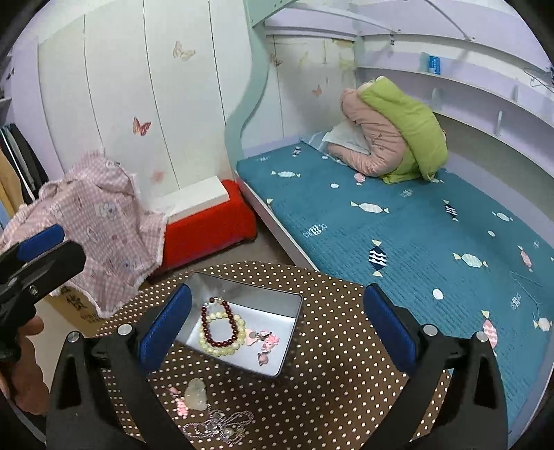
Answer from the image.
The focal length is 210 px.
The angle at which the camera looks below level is 39°.
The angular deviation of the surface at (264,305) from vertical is 2°.
